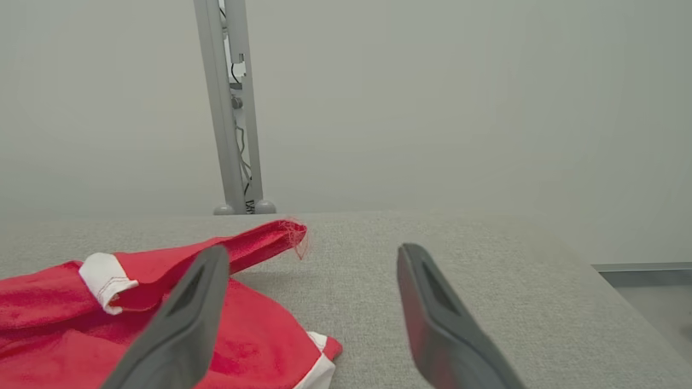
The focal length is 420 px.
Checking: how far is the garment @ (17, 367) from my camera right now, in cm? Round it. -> 22
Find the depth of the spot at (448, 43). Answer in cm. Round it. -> 68
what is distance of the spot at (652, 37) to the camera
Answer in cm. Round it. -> 69
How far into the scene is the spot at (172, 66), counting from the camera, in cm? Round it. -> 64
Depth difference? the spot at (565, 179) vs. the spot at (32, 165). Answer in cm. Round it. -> 12
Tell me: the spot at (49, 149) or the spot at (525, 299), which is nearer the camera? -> spot at (525, 299)
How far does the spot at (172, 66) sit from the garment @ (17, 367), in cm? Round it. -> 52
